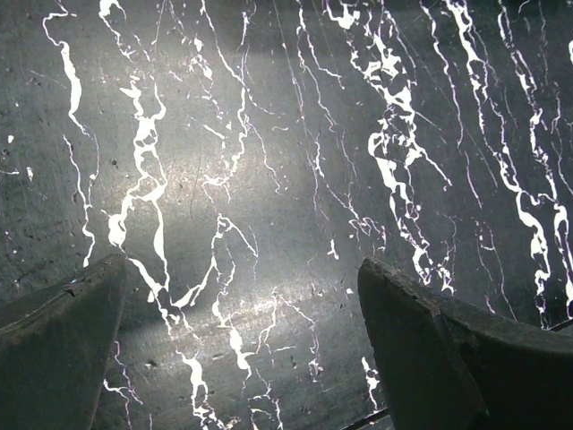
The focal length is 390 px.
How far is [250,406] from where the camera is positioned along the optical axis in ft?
0.88

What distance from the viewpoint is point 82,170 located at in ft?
0.78

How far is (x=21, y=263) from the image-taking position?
0.718 ft

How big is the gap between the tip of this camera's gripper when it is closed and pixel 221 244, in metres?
0.13

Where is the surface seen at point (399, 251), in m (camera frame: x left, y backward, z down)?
(-0.093, -0.332, 0.030)

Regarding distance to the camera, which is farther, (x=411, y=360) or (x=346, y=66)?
(x=346, y=66)

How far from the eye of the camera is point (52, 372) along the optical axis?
87 mm

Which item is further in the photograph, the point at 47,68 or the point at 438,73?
the point at 438,73

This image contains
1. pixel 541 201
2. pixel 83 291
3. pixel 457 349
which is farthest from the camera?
pixel 541 201

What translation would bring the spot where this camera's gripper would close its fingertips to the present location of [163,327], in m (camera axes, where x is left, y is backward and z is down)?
(0.064, -0.101, 0.055)

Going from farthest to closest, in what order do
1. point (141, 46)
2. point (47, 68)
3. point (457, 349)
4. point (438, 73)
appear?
point (438, 73)
point (141, 46)
point (47, 68)
point (457, 349)

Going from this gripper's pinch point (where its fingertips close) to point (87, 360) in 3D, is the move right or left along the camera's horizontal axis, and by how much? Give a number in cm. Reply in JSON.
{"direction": "left", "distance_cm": 4.0}

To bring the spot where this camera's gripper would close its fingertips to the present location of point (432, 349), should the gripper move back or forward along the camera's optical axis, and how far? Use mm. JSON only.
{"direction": "back", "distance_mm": 54}

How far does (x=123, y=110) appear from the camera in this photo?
0.25 m

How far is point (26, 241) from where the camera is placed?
221mm

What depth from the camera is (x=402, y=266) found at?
331 mm

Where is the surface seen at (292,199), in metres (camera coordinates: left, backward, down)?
(-0.004, -0.297, -0.012)

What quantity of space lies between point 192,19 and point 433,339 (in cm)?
27.5

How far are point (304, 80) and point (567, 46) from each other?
0.33 meters

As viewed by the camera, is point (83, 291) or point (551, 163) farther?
point (551, 163)

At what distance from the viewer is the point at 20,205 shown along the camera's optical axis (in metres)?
0.22

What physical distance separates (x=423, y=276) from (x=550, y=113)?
238 mm

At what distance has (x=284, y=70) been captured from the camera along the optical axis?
0.31 metres

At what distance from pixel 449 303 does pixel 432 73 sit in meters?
0.32

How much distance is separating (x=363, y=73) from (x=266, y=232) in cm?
16.3

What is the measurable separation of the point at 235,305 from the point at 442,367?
0.20 meters

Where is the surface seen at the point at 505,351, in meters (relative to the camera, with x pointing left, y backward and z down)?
(-0.037, -0.069, 0.023)
